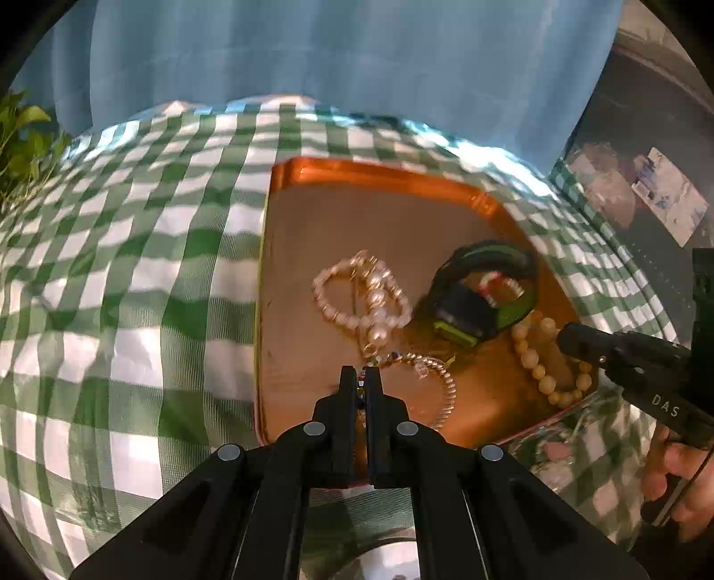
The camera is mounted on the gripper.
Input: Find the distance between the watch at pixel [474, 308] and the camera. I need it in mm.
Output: 164 millimetres from the camera.
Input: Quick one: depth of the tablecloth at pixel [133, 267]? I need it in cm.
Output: Approximately 13.5 centimetres.
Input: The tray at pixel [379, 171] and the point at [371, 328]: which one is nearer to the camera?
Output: The closer one is the point at [371, 328].
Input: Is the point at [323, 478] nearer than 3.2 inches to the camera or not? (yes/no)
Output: yes
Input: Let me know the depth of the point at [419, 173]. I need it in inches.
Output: Approximately 10.4 inches.
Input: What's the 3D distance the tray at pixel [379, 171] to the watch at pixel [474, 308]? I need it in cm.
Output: I get 17.2 centimetres.
